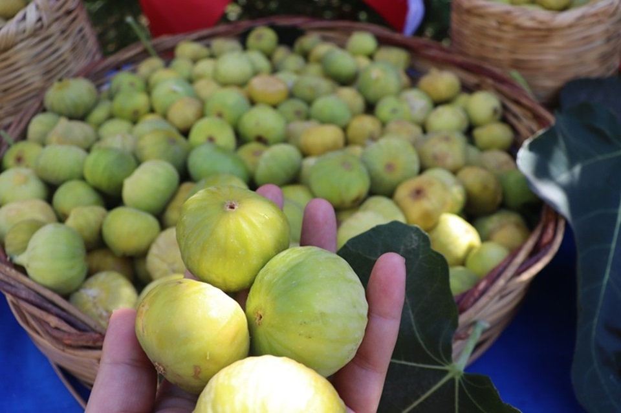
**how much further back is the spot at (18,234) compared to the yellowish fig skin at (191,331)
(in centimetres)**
19.1 centimeters.

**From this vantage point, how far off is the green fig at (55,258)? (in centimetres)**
51.3 centimeters.

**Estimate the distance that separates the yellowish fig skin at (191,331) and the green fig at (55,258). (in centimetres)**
19.3 centimeters.

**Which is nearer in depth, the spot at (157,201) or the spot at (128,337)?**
The spot at (128,337).

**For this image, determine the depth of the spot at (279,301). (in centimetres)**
35.8 centimeters.

